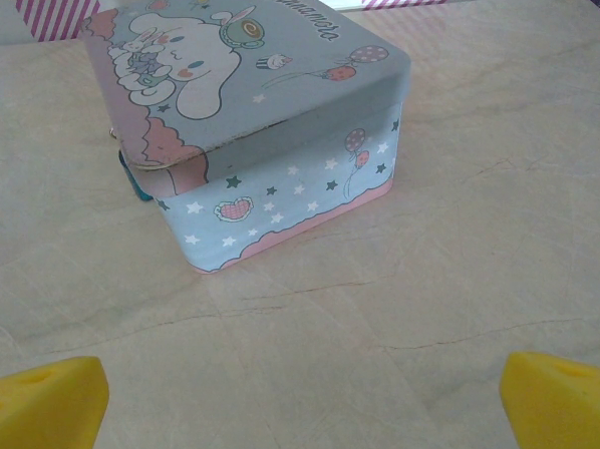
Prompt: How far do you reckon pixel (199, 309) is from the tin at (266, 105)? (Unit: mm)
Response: 99

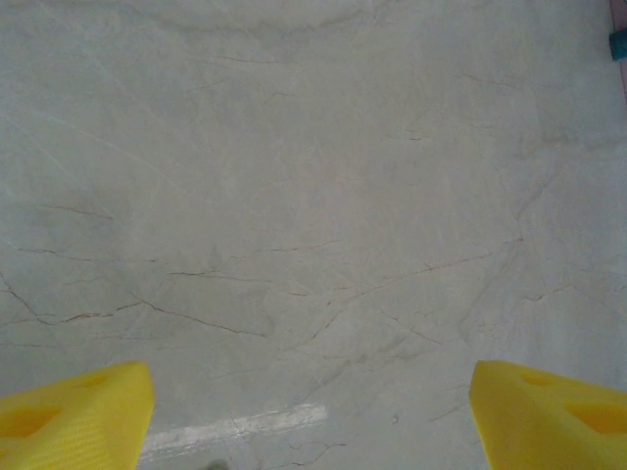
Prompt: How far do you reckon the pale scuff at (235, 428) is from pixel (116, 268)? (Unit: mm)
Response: 93

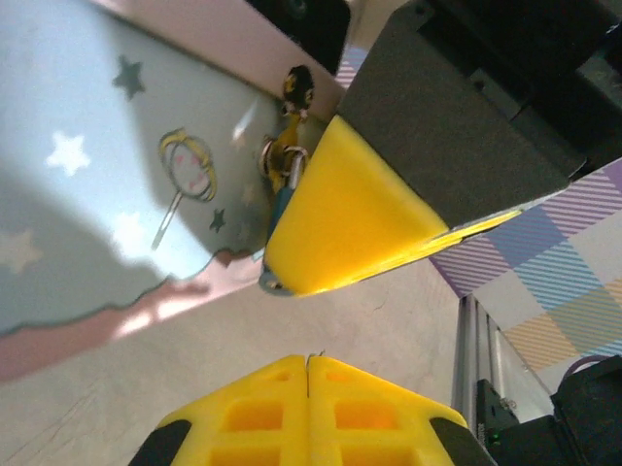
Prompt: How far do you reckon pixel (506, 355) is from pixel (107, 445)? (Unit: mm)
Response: 588

